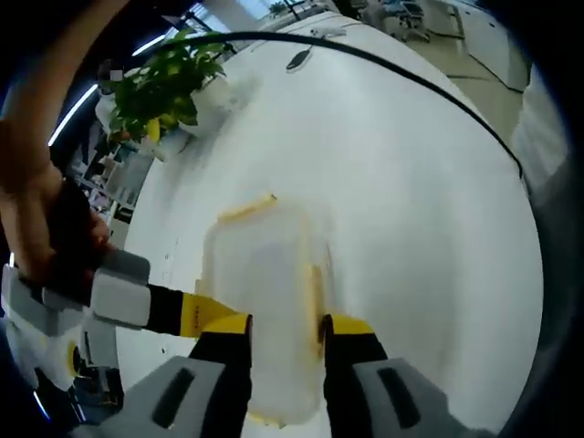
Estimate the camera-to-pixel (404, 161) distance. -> 17.3 centimeters
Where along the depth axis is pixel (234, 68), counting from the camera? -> 76.8 centimeters
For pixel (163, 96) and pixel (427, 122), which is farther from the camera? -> pixel (163, 96)
